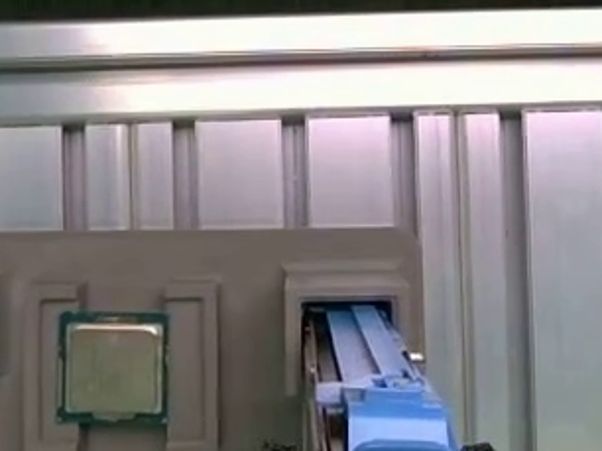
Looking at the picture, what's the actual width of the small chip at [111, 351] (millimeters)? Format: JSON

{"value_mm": 34}

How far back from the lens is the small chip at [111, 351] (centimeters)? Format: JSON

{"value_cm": 26.0}

